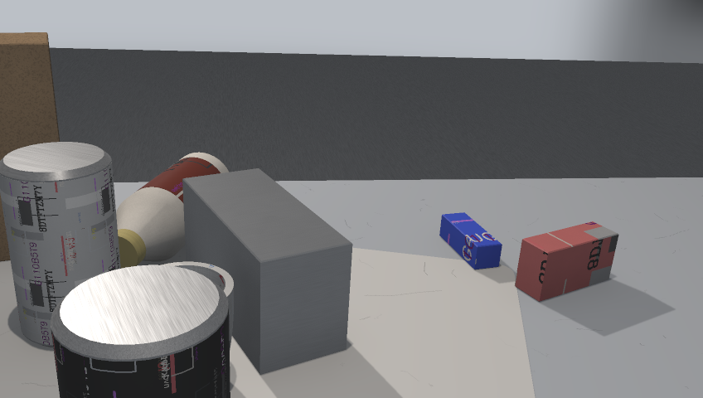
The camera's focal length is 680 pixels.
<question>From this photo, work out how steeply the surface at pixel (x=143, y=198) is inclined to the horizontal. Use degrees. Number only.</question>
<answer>27</answer>
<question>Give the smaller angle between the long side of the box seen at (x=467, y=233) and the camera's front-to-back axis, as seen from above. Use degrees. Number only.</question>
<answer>20</answer>
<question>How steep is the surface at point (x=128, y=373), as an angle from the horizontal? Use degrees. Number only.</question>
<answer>90</answer>
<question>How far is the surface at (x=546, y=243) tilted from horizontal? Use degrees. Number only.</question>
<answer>0</answer>
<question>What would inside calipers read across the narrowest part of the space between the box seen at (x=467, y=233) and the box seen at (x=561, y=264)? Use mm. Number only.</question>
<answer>31</answer>
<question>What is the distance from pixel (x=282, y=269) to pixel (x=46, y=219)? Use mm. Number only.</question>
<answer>143</answer>
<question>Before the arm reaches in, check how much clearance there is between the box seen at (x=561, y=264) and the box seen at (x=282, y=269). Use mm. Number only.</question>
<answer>167</answer>
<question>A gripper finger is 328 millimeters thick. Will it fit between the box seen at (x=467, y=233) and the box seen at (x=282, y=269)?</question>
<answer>nope</answer>
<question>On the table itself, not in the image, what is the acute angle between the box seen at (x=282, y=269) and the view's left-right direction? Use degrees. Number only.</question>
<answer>60</answer>
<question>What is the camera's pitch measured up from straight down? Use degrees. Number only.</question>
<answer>68</answer>
